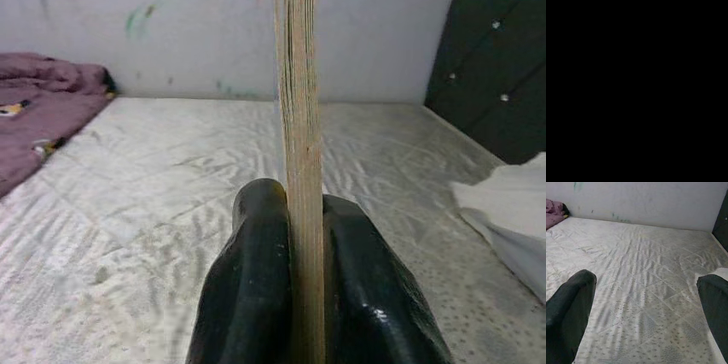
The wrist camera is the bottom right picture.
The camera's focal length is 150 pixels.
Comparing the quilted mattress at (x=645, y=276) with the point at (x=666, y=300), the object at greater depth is the quilted mattress at (x=645, y=276).
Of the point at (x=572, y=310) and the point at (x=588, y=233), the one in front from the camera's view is the point at (x=572, y=310).
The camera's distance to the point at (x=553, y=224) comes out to 1.188 m.
